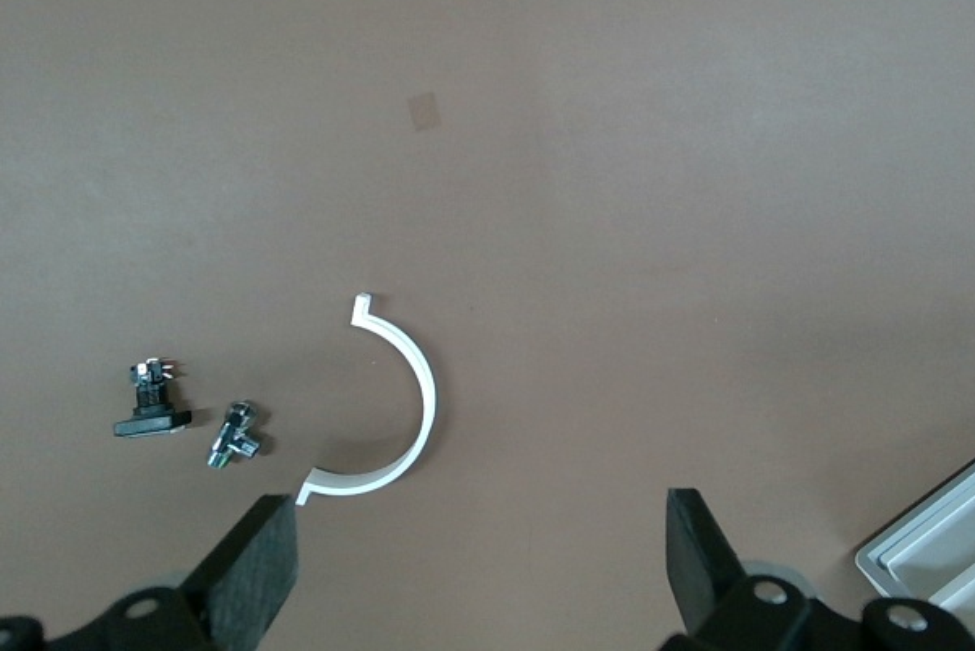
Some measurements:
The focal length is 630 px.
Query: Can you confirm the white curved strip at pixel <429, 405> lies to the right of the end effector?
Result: No
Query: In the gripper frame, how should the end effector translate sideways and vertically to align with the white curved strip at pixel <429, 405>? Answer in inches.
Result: left: 2.9, then down: 3.5
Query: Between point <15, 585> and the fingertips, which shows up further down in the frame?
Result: Point <15, 585>
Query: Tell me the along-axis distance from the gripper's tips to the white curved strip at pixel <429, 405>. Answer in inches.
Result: 14.8
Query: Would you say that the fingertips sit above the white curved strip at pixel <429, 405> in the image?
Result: No
